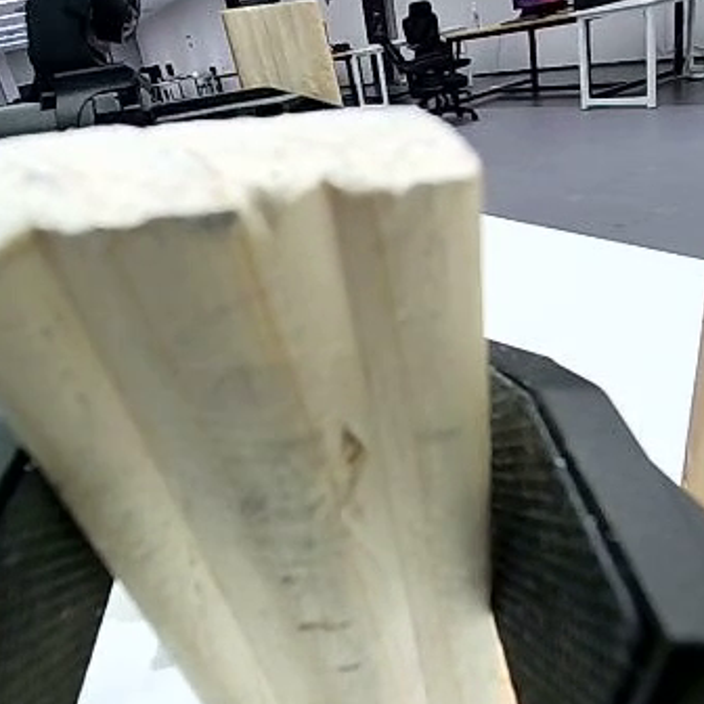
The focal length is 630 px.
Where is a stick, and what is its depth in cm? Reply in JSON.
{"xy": [216, 321], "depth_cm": 5.6}
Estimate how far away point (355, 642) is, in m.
0.08
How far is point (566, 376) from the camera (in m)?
0.07
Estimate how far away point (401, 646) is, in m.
0.08
